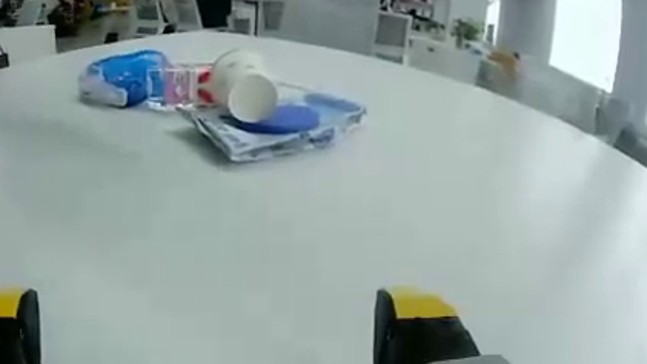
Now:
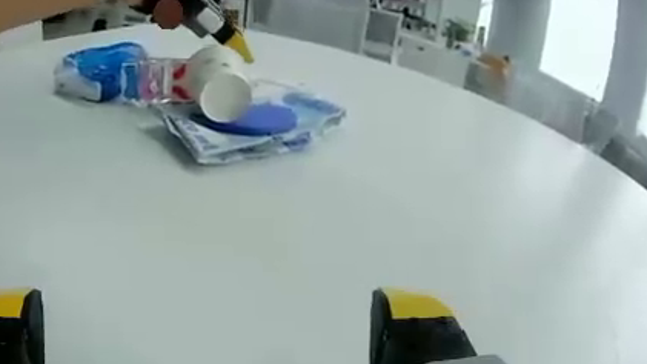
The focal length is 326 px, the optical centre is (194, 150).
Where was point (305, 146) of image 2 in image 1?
[329, 143]
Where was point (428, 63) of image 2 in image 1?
[438, 63]
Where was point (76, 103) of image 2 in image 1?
[101, 109]
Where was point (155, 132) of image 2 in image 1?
[183, 134]
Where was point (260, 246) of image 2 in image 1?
[296, 236]
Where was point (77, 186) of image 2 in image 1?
[111, 186]
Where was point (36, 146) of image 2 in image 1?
[65, 150]
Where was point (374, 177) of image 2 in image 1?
[396, 170]
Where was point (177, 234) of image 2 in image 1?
[215, 227]
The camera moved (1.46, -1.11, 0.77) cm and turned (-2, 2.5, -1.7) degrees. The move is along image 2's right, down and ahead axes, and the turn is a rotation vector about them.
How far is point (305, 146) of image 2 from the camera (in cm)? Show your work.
Same point in image 1: (329, 143)
Lens distortion: too large to triangulate
Estimated depth ≈ 33.1 cm
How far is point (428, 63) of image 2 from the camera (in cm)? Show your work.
Same point in image 1: (438, 63)
Lens distortion: too large to triangulate
Estimated depth ≈ 230.4 cm
